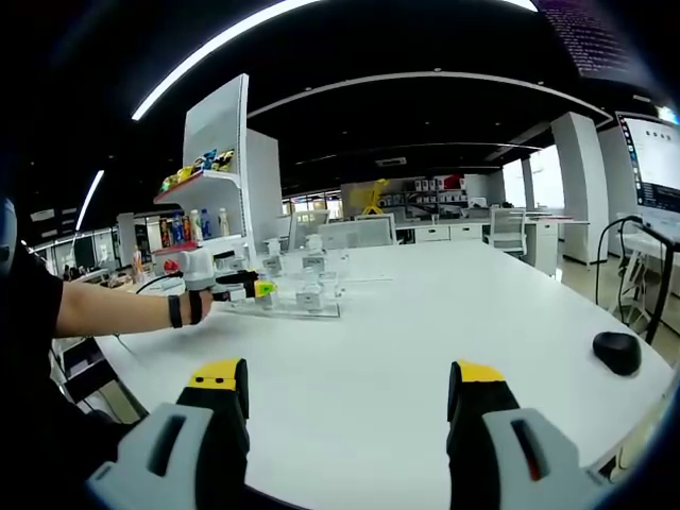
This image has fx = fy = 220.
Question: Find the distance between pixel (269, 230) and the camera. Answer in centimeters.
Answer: Pixel (269, 230) sits about 344.7 cm away.

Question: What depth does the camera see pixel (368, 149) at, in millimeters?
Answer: I'd estimate 4720 mm.

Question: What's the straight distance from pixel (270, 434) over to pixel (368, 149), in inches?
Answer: Looks like 208.3 in.

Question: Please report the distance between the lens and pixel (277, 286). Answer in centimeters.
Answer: Maybe 47.1 cm.

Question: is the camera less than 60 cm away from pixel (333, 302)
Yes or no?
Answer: yes

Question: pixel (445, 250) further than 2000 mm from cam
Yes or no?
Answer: no

